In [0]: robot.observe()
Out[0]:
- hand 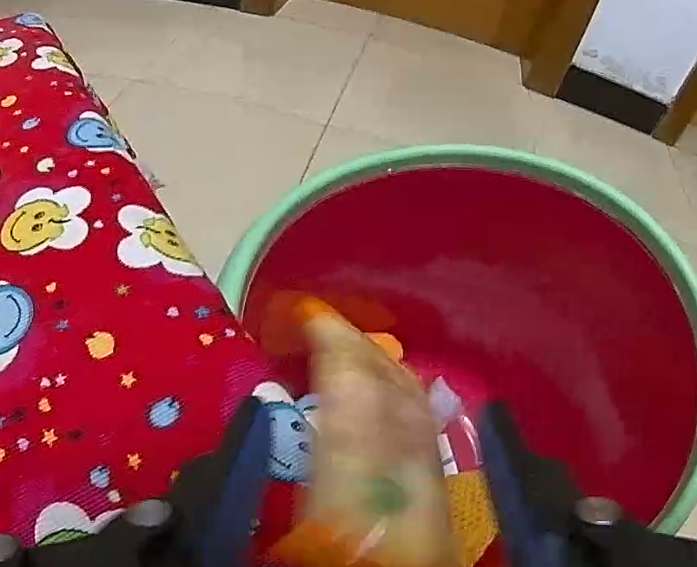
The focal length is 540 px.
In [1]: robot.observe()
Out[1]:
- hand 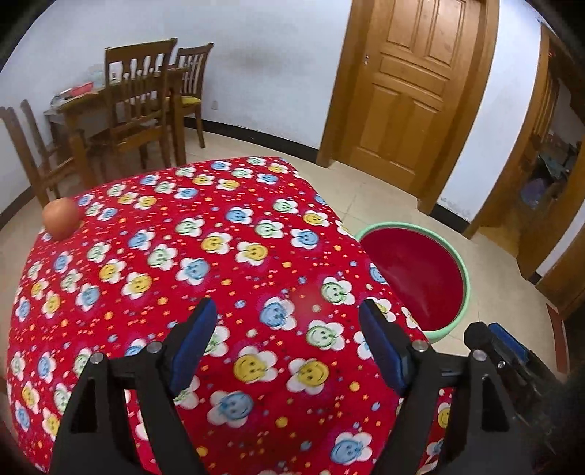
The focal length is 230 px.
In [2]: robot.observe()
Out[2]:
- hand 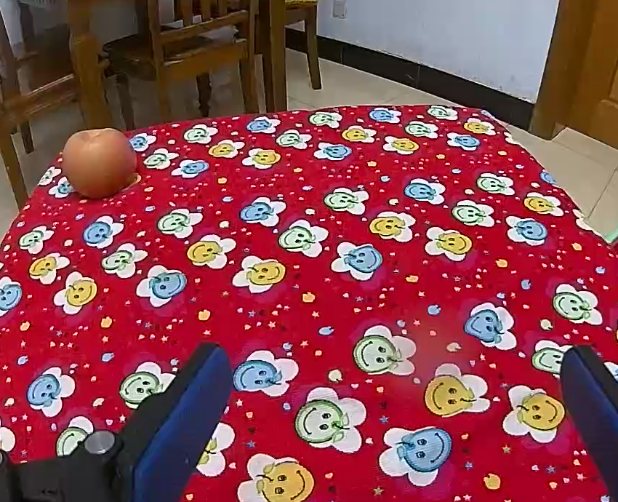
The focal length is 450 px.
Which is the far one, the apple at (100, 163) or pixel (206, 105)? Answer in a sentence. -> Depth comparison of the apple at (100, 163) and pixel (206, 105): the farther is pixel (206, 105).
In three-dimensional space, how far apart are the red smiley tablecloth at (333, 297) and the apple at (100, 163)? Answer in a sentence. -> The real-world distance between the red smiley tablecloth at (333, 297) and the apple at (100, 163) is approximately 25.8 centimeters.
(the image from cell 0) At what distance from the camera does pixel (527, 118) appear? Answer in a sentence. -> Pixel (527, 118) appears at a camera distance of 133.7 centimeters.
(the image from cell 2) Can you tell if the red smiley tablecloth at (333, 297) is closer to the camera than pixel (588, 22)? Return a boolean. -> true
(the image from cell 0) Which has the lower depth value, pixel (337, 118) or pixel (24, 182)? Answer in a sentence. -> In the comparison between pixel (337, 118) and pixel (24, 182), the closer to the camera is pixel (24, 182).
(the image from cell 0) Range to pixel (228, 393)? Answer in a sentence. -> In camera coordinates, pixel (228, 393) has a depth of 15.0 centimeters.
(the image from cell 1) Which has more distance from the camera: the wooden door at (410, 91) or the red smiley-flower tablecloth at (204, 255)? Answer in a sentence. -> Ranking the red smiley-flower tablecloth at (204, 255) and the wooden door at (410, 91) by depth, the farther comes out as the wooden door.
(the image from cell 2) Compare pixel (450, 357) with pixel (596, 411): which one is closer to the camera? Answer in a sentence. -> Pixel (450, 357) and pixel (596, 411) differ in depth, and the closer of them is pixel (596, 411).
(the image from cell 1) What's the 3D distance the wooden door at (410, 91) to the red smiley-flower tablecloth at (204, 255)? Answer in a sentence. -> Taking depth into account, the wooden door at (410, 91) and the red smiley-flower tablecloth at (204, 255) are 173.2 centimeters apart.
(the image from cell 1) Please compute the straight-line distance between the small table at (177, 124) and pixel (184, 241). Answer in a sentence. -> Between the small table at (177, 124) and pixel (184, 241), the distance is 135.1 centimeters.
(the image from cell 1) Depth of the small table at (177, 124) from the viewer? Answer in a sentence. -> The camera's distance to the small table at (177, 124) comes out to 119.6 centimeters.
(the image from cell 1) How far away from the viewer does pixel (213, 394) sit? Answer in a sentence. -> The camera is separated from pixel (213, 394) by 14.8 centimeters.
